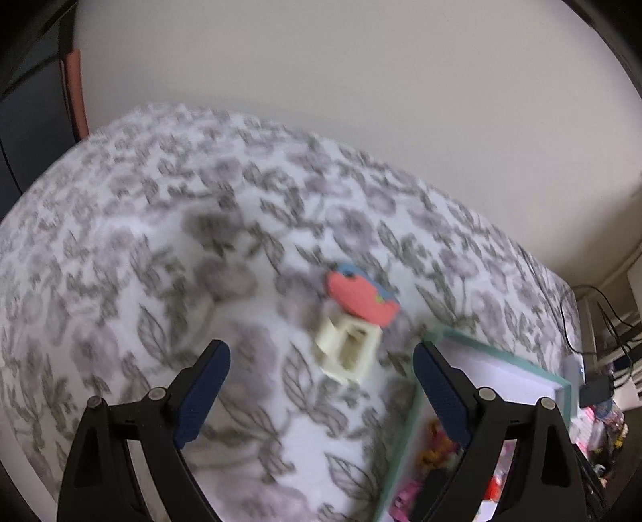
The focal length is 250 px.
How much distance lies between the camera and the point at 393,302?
0.739 feet

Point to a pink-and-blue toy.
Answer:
(360, 296)

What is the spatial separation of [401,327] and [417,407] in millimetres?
85

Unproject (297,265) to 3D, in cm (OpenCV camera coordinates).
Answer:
(-2.3, -1.1, 24.9)

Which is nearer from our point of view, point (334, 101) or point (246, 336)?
point (246, 336)

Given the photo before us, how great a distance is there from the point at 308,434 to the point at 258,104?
21.97 inches

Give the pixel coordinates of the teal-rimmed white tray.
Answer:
(557, 382)

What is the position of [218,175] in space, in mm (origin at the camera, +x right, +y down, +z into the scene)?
(-144, -143, 309)

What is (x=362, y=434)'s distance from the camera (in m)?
0.17

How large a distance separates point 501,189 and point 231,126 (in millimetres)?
527

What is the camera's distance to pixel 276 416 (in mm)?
172

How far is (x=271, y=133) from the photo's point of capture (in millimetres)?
394

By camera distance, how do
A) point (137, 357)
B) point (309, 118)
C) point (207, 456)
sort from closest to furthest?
1. point (207, 456)
2. point (137, 357)
3. point (309, 118)

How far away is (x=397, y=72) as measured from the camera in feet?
0.94

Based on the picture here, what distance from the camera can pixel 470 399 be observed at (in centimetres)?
6.6

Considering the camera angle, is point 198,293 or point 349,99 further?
point 349,99

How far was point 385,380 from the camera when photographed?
0.666 feet

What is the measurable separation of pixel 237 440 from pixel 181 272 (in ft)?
0.55

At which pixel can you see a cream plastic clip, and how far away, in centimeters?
(348, 350), 18.9 centimeters

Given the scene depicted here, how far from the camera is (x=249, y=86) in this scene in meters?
0.39
